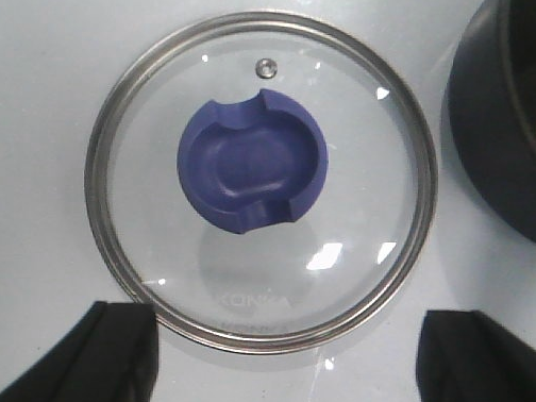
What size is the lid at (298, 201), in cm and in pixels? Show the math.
Real span ≈ 17.4 cm
Opposite edges: (104, 104), (415, 260)
Span in the image = sqrt((415 - 104)^2 + (260 - 104)^2) = 348 px
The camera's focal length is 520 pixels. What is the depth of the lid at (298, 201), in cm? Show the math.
Distance from the camera = focal length * real span / span in the image = 520 * 17.4 / 348 = 26.0 cm
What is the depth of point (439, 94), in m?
0.269
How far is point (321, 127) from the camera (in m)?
0.268
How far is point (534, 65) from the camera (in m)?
0.266
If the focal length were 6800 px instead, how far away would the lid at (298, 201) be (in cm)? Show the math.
Distance from the camera = focal length * real span / span in the image = 6800 * 17.4 / 348 = 340.0 cm
